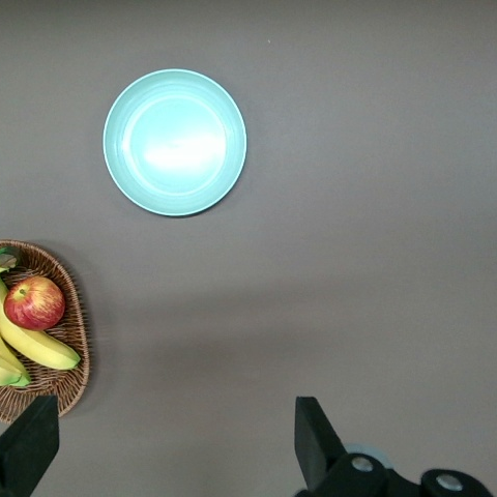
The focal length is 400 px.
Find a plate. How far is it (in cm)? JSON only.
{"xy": [175, 142], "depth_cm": 56.8}
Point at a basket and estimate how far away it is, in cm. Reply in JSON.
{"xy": [80, 328], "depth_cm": 58.2}
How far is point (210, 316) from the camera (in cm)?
59.8
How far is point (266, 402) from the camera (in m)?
0.609
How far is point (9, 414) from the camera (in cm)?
59.5
